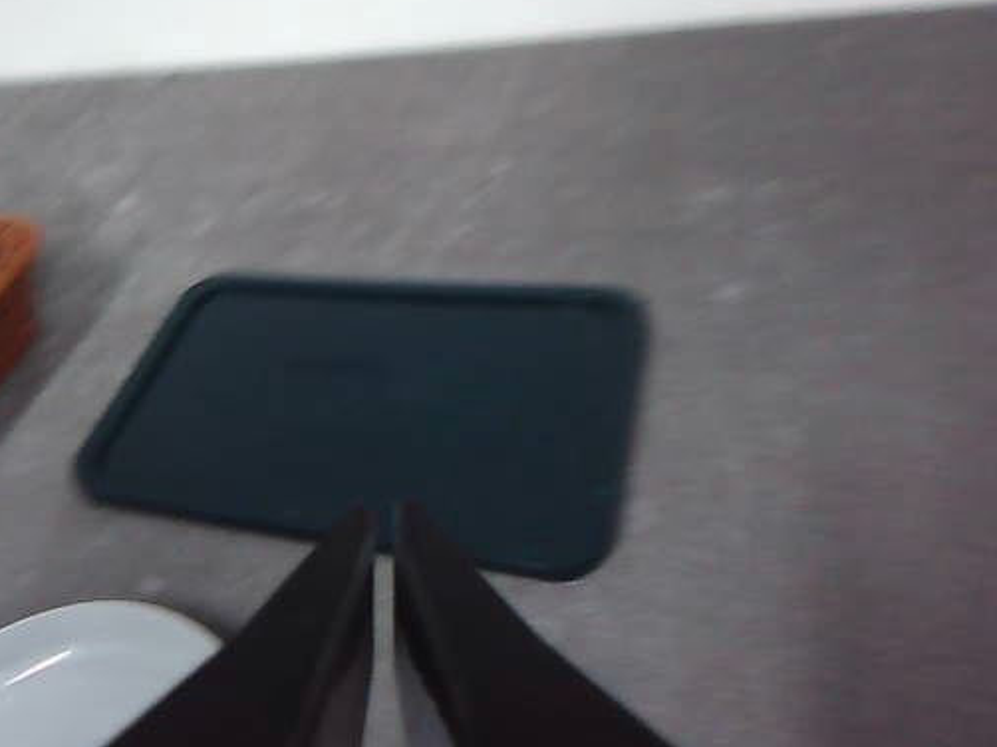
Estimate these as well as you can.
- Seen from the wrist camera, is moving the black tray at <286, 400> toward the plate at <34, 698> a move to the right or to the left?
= left
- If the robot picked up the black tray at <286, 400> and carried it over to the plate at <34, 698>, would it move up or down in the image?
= down
